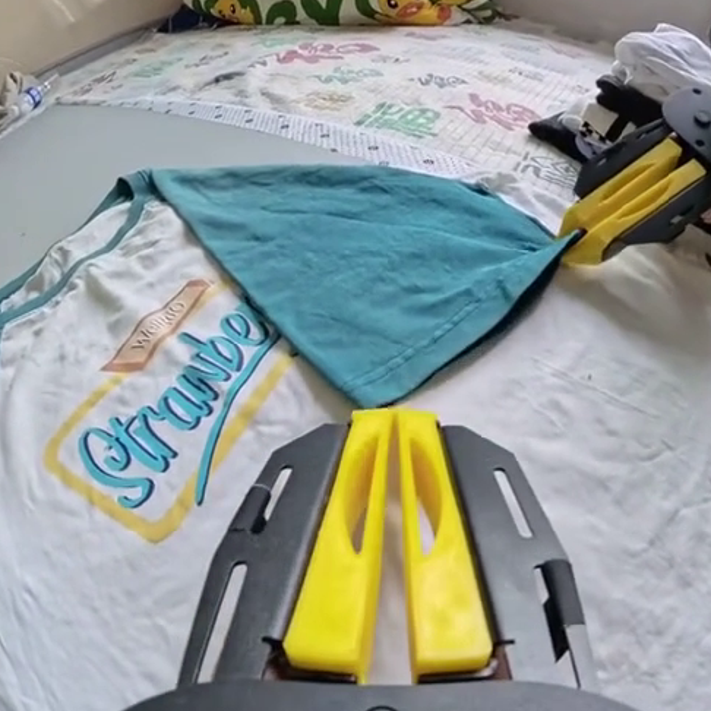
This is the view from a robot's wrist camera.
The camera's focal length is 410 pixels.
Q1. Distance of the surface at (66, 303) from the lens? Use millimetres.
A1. 343

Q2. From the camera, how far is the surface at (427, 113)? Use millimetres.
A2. 580

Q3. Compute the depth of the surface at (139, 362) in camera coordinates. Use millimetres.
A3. 294

